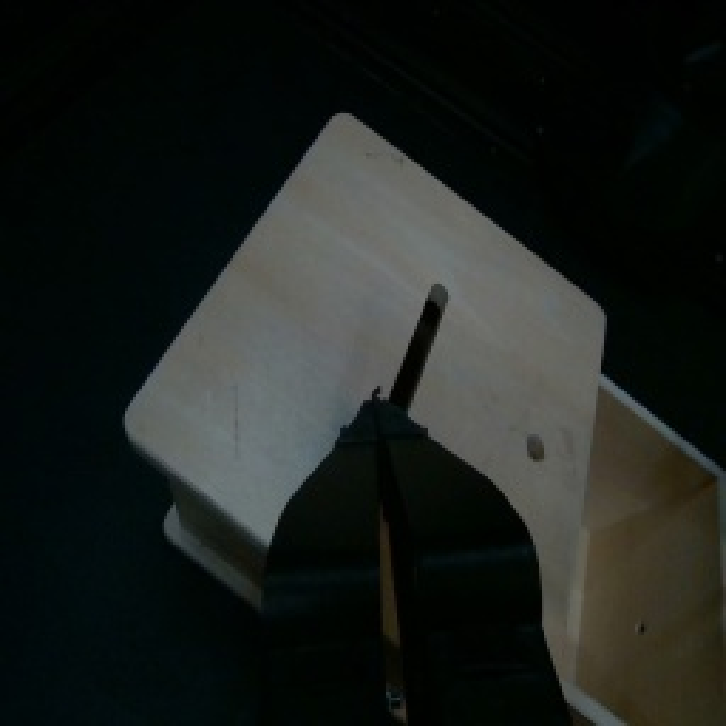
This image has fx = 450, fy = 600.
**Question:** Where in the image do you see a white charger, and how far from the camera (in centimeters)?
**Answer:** I don't see any white charger in this image.

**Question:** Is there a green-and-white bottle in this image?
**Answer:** No

**Question:** How far away does point (x=565, y=568) sit from the point where this was shot (centimeters)? Tell me briefly.
**Answer:** 16.9 cm, roughly.

**Question:** Point to a wooden cabinet.
**Answer:** (x=370, y=313)

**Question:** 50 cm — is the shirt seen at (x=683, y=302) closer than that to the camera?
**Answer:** I can't tell, because I don't see any shirt.

